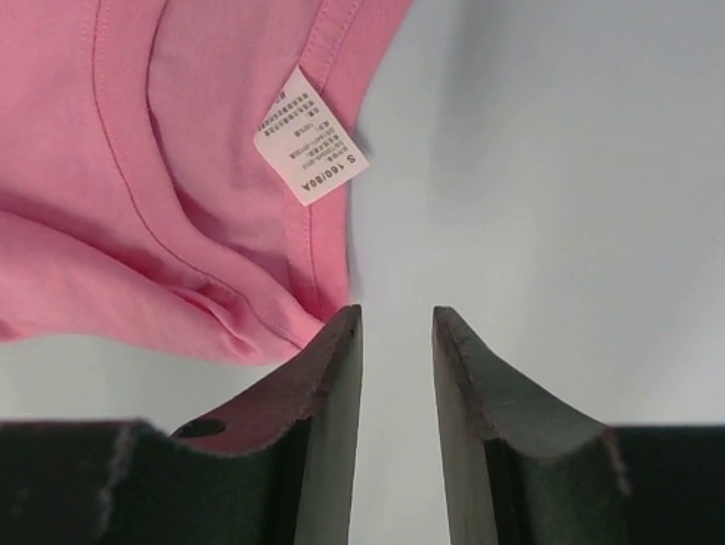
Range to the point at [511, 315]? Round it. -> 24 cm.
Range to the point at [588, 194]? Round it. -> 20 cm.
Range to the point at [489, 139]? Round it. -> 20 cm.
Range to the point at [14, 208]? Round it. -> 23 cm.
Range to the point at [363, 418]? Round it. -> 28 cm.
